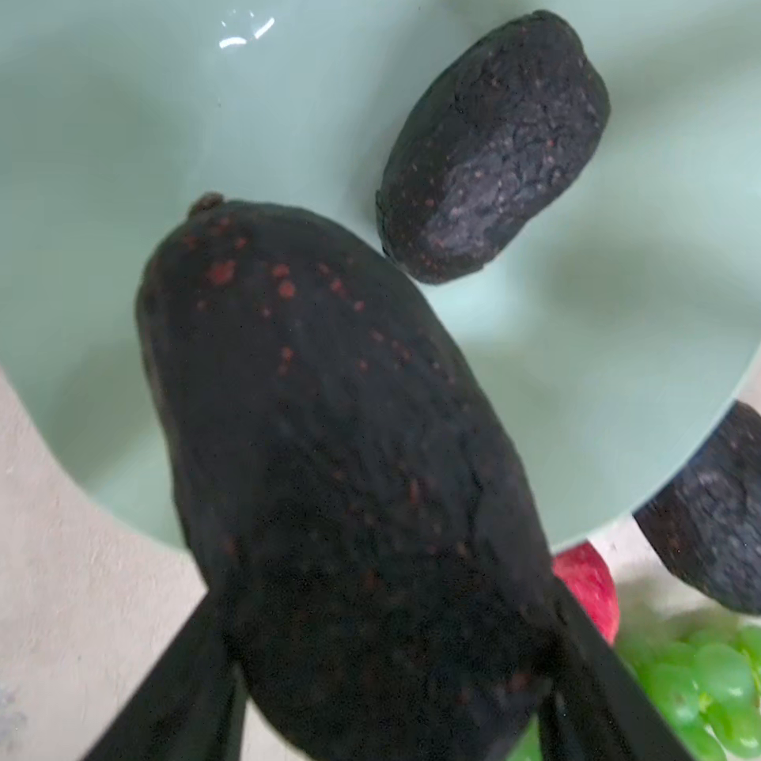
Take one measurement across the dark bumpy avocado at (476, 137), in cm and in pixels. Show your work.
Physical size ~ 4.9 cm
Opposite edges: (429, 87), (543, 208)
Size in pixels = sqrt((543 - 429)**2 + (208 - 87)**2) = 166 px
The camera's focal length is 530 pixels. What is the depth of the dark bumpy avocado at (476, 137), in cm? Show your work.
Distance from the camera = focal length * physical size / size in pixels = 530 * 4.9 / 166 = 15.6 cm
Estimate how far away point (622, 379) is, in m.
0.172
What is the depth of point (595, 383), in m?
0.177
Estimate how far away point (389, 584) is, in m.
0.066
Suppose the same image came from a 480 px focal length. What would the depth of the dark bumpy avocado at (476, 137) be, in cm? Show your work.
Distance from the camera = focal length * physical size / size in pixels = 480 * 4.9 / 166 = 14.2 cm
